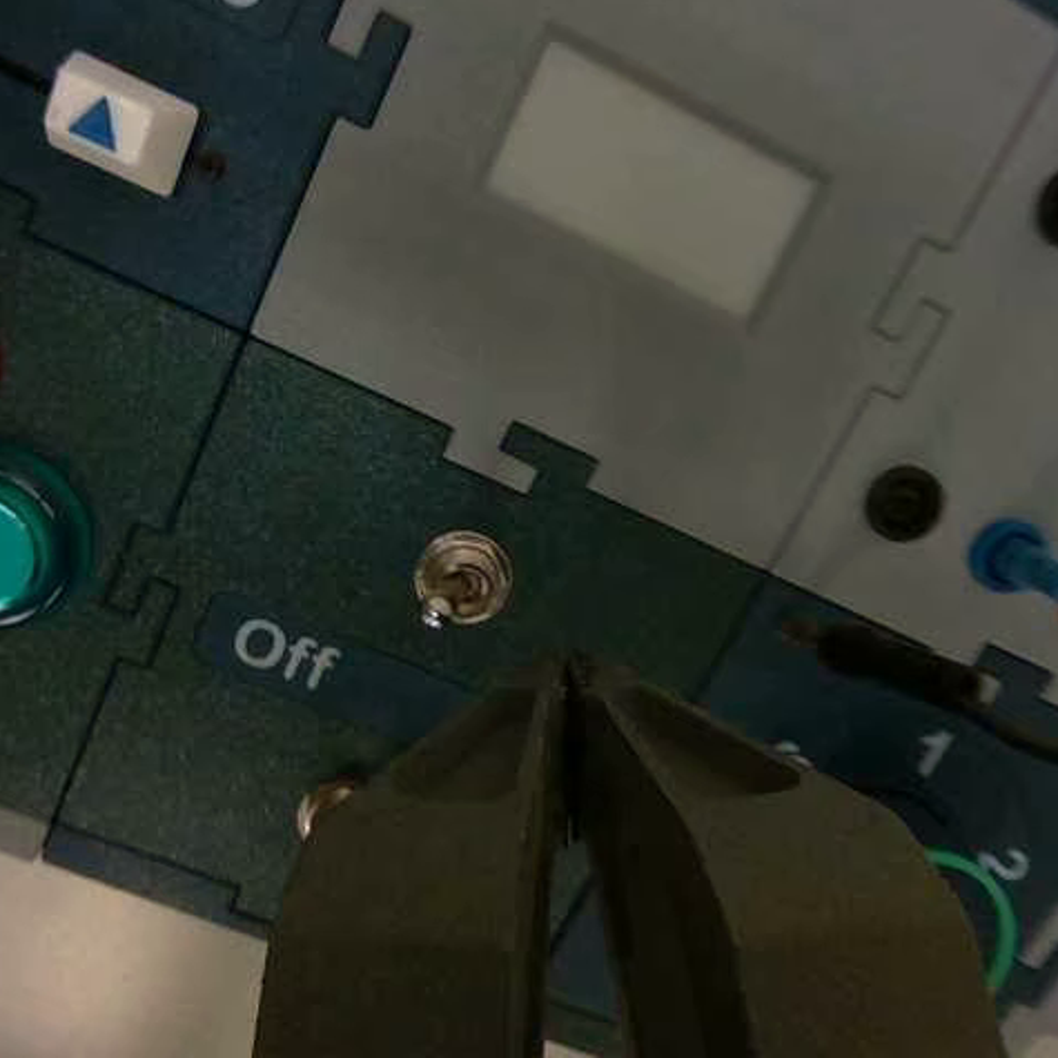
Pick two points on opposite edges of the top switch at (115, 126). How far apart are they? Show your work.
Physical size ≈ 1.4 cm
Opposite edges: (98, 165), (138, 78)
Size in the image = √((138 − 98)² + (165 − 78)²) = 96 px
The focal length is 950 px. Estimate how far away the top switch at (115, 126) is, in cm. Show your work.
Depth = focal length × physical size ÷ size in the image = 950 × 1.4 ÷ 96 = 13.9 cm
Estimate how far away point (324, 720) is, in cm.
17.9
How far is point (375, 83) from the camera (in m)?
0.150
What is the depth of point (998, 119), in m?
0.157
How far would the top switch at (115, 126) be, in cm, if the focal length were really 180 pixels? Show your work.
Depth = focal length × physical size ÷ size in the image = 180 × 1.4 ÷ 96 = 2.6 cm
